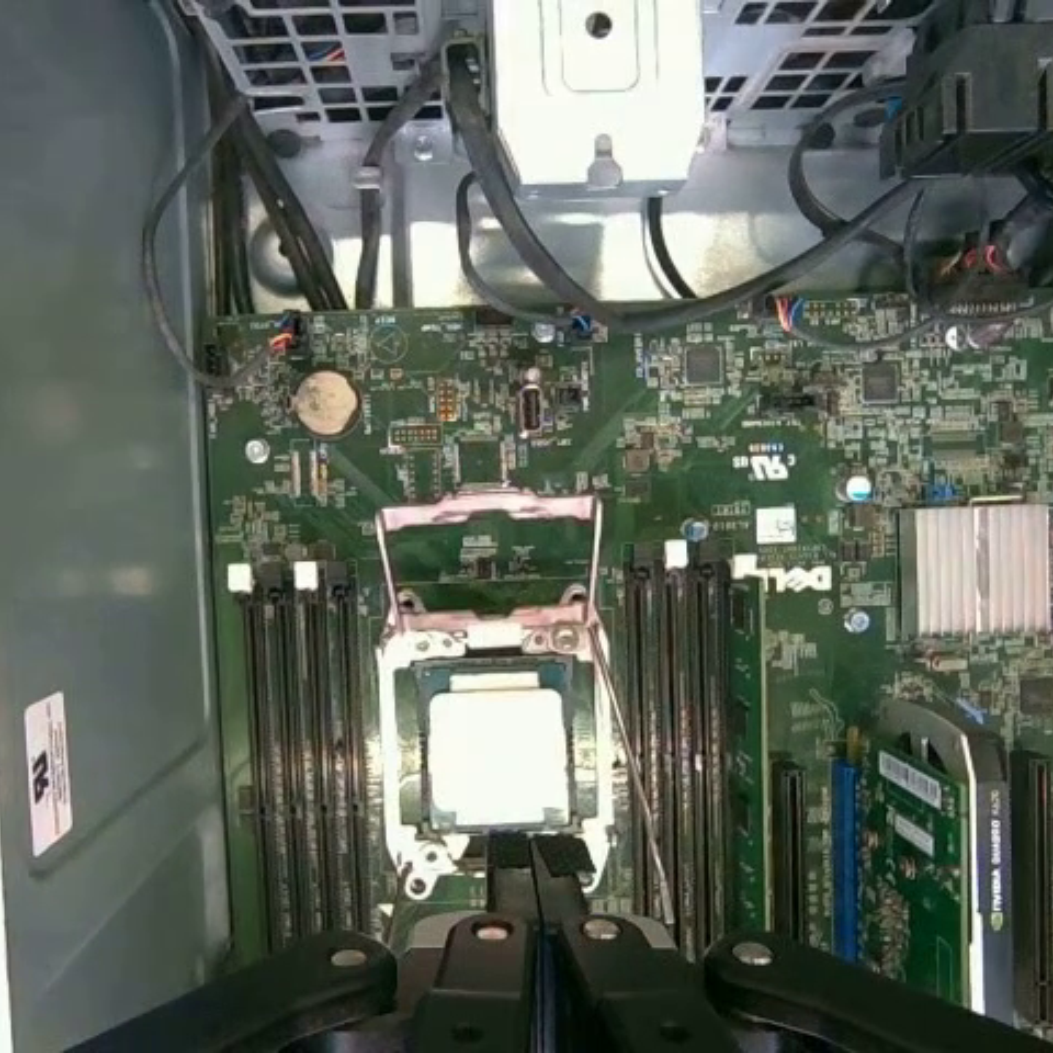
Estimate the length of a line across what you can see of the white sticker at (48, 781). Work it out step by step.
Real size ≈ 3.1 cm
Opposite edges: (44, 699), (53, 848)
Apparent size = √((53 - 44)² + (848 - 699)²) = 149 px
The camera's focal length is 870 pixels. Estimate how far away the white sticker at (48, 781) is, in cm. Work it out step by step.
Depth = focal length · real size / apparent size = 870 · 3.1 / 149 = 18.1 cm
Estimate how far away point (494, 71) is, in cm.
20.4
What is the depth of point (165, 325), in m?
0.246
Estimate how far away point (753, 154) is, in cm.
29.9
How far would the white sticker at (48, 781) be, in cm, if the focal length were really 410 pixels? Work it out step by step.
Depth = focal length · real size / apparent size = 410 · 3.1 / 149 = 8.5 cm
